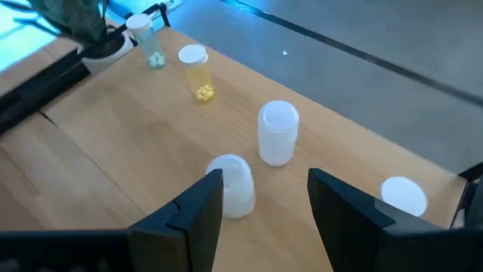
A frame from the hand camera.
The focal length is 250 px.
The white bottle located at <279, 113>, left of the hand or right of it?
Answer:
Right, as far as I can tell.
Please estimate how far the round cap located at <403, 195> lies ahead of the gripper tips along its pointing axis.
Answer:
Approx. 3.4 centimeters.
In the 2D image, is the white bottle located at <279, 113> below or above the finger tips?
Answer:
In the 2D image, the white bottle located at <279, 113> is above the finger tips.
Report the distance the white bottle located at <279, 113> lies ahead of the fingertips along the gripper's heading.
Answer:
Estimated 9.0 centimeters.
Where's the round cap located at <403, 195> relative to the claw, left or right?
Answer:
Right, as far as I can tell.
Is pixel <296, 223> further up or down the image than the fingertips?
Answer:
Pixel <296, 223> is further down in the image.
